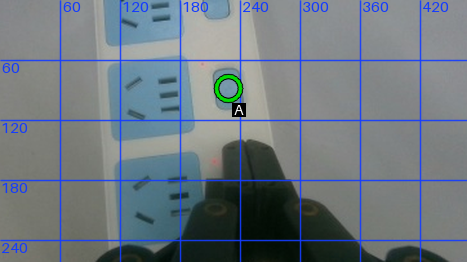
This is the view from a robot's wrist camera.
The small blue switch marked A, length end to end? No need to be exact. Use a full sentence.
The maximum extent of the small blue switch marked A is roughly 0.02 m.
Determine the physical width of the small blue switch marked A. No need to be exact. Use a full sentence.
The estimated width of the small blue switch marked A is 0.01 m.
